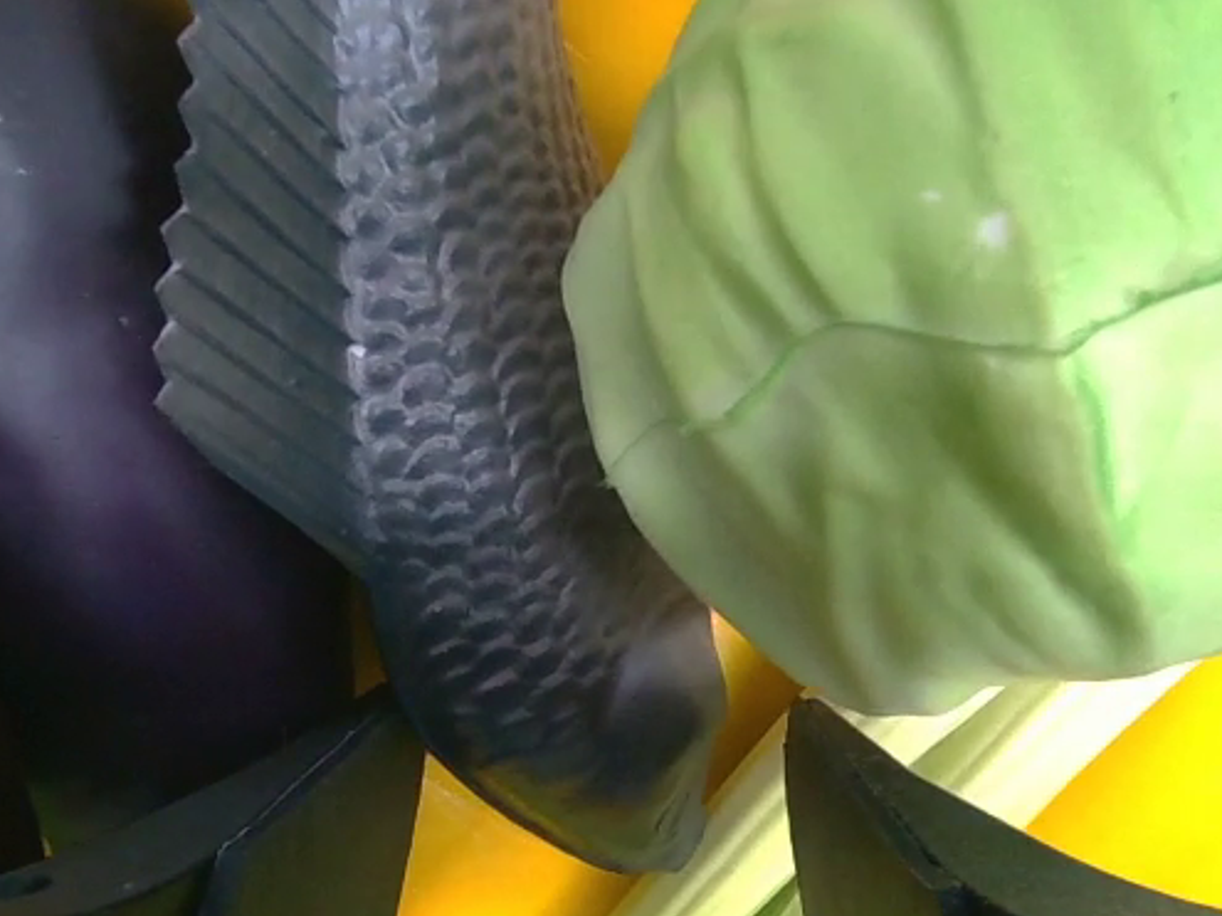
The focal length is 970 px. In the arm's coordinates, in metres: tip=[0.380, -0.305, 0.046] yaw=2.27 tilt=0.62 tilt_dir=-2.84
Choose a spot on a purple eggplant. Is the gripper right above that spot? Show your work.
Purple eggplant: at (156, 625)
Going straight down, the gripper lands at: (597, 721)
Error right in the picture ≈ -0.056 m
Error up in the picture ≈ 0.027 m
Picture right, in the arm's axes = (cos(yaw), sin(yaw)) = (cos(2.27), sin(2.27)) = (-0.644, 0.765)
Picture up, in the arm's axes = (-sin(yaw), cos(yaw)) = (-0.765, -0.644)
Move = error right · picture right + error up · picture up = -0.056 · (-0.644, 0.765) + 0.027 · (-0.765, -0.644) = (0.015, -0.060) m
Goal = tip + move = (0.380, -0.305) + (0.015, -0.060) = (0.395, -0.365) m
Length of the move = √(0.015² + (-0.060)²) = 0.062 m
Lined up (within 0.02 m)? 0.062 ≥ 0.02, so no
